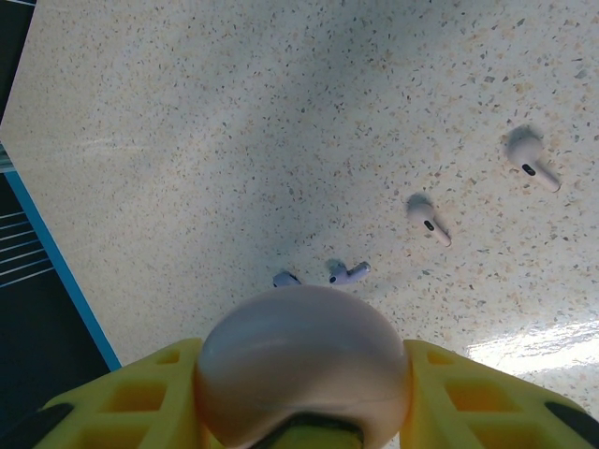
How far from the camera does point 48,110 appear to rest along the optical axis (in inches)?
18.61

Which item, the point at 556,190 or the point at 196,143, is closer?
the point at 556,190

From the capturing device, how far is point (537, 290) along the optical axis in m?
0.213

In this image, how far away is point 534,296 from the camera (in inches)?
8.46

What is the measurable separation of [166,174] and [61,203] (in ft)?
0.854

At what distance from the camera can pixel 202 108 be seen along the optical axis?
31.9cm

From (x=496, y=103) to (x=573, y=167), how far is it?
0.169ft

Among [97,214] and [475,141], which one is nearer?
[475,141]

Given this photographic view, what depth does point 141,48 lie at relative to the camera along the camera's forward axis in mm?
341

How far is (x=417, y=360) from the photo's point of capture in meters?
0.079

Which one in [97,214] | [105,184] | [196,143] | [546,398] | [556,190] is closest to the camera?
[546,398]

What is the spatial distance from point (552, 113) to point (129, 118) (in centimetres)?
36.9

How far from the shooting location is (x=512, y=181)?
0.205 metres

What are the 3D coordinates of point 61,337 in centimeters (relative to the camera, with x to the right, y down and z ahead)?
(-39.8, 18.1, 60.2)

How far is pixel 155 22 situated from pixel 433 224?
0.961 ft

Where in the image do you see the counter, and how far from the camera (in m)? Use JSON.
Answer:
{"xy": [187, 140], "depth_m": 0.342}

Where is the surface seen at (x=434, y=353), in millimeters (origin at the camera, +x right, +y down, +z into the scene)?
(30, 28, 82)

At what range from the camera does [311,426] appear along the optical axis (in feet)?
0.235
